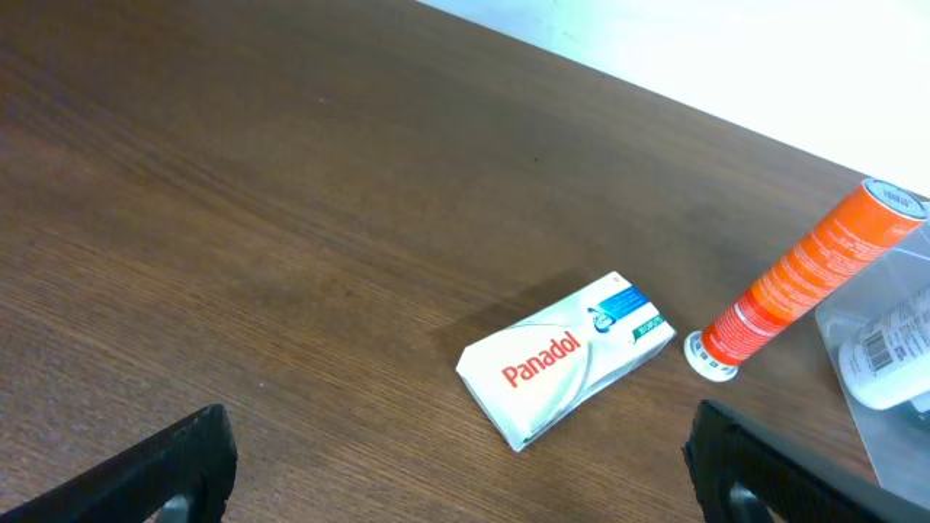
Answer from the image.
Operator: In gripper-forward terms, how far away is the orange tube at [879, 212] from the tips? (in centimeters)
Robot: 11.6
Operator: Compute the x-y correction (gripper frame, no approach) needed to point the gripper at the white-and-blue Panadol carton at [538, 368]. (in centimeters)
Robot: right by 3.6; down by 7.6
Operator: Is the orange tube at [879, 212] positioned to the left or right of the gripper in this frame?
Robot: right
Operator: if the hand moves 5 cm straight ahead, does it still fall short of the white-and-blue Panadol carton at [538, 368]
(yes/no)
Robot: yes
